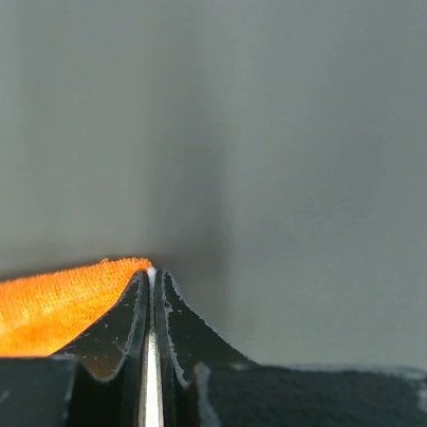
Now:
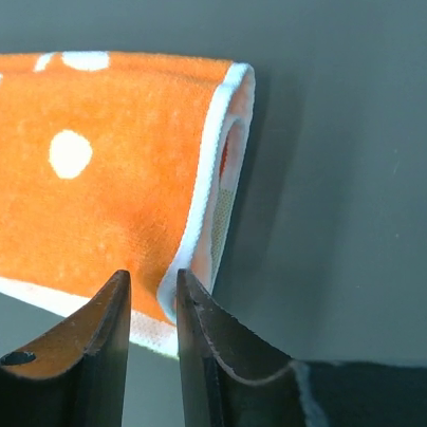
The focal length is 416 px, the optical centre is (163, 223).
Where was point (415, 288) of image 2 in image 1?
out of view
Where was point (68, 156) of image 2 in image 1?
out of view
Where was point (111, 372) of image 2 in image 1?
on the gripper
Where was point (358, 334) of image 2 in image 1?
out of view
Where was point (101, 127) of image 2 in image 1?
out of view
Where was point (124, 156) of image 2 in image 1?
out of view
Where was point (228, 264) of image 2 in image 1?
out of view
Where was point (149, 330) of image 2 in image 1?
out of view
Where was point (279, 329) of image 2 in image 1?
out of view
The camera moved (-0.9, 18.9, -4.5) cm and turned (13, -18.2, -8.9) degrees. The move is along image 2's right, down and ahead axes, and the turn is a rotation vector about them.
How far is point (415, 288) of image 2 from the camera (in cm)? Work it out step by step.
In image 1: out of view, so can't triangulate
Depth by eye ~ 15.1 cm
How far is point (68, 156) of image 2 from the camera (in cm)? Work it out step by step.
In image 1: out of view, so can't triangulate
Depth by eye ~ 19.0 cm
